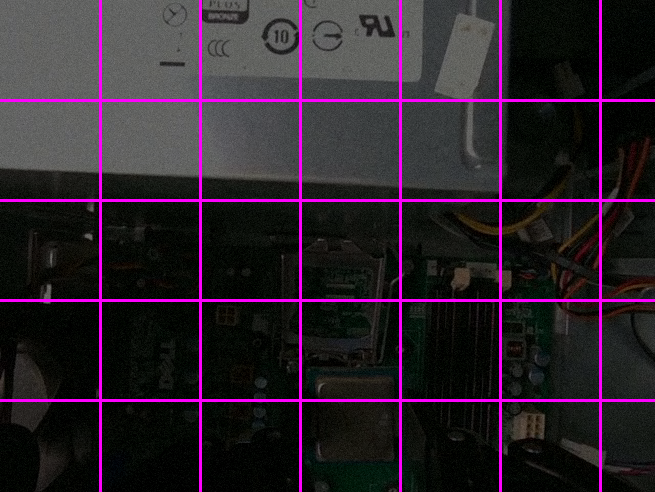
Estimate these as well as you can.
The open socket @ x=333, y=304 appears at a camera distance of 21.2 centimetres.
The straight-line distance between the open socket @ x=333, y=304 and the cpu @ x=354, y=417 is 6.8 centimetres.
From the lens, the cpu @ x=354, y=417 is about 15.3 centimetres away.
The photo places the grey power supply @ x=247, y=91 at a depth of 7.2 centimetres.
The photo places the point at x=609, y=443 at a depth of 22.7 centimetres.
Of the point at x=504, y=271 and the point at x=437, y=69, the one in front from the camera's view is the point at x=437, y=69.
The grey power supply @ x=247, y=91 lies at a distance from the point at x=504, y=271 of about 16.3 centimetres.
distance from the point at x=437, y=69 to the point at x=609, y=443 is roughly 25.2 centimetres
